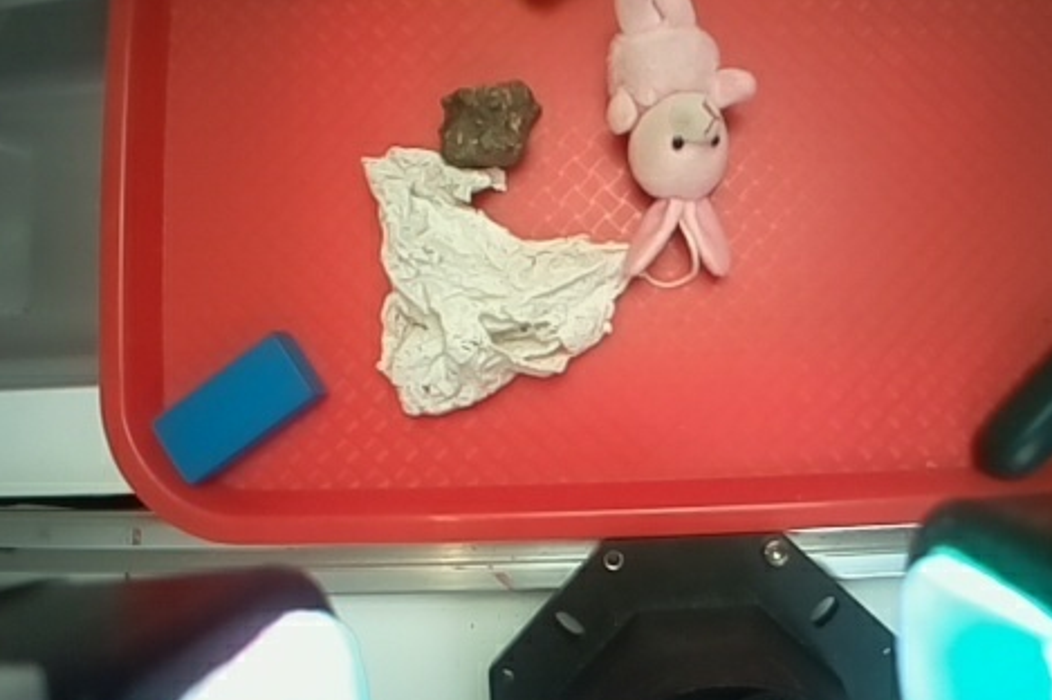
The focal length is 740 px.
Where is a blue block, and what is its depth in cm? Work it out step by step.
Location: (238, 409)
Edges: (168, 459), (306, 359)
Span in pixels = √((306 - 168)² + (459 - 359)²) = 170 px
Real span ≈ 6.9 cm
Depth = focal length · real span / span in pixels = 740 · 6.9 / 170 = 30.0 cm
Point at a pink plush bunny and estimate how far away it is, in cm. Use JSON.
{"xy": [676, 115], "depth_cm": 26.3}
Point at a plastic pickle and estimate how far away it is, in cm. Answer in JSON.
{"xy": [1050, 402], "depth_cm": 28.0}
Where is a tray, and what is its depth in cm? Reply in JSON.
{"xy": [633, 514], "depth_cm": 27.7}
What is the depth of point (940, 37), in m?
0.306
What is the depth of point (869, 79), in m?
0.304
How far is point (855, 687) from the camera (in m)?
0.270
